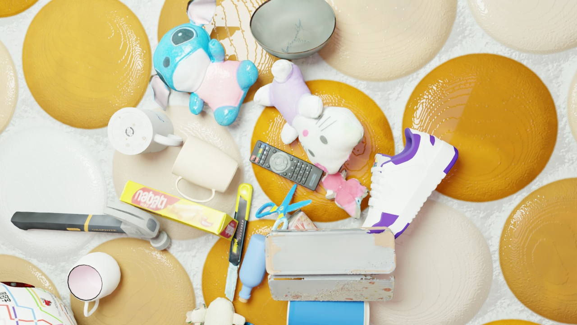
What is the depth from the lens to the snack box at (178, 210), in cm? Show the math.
Edge pixels: (122, 190), (235, 229)
Real size parallel to the image plane ≈ 22.0 cm
Apparent size = sqrt((235 - 122)^2 + (229 - 190)^2) = 120 px
Focal length ≈ 410 px
Depth = focal length * real size / apparent size = 410 * 22.0 / 120 = 75.2 cm
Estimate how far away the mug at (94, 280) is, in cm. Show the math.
Edge pixels: (112, 257), (75, 297)
Real size parallel to the image plane ≈ 10.8 cm
Apparent size = sqrt((112 - 75)^2 + (297 - 257)^2) = 54 px
Depth = focal length * real size / apparent size = 410 * 10.8 / 54 = 82.0 cm
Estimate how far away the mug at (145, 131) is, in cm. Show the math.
Edge pixels: (107, 135), (173, 126)
Real size parallel to the image plane ≈ 12.3 cm
Apparent size = sqrt((173 - 107)^2 + (135 - 126)^2) = 67 px
Depth = focal length * real size / apparent size = 410 * 12.3 / 67 = 75.3 cm
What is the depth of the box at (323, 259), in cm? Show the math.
Edge pixels: (265, 263), (396, 263)
Real size parallel to the image plane ≈ 22.2 cm
Apparent size = 396 - 265 = 131 px
Depth = focal length * real size / apparent size = 410 * 22.2 / 131 = 69.5 cm
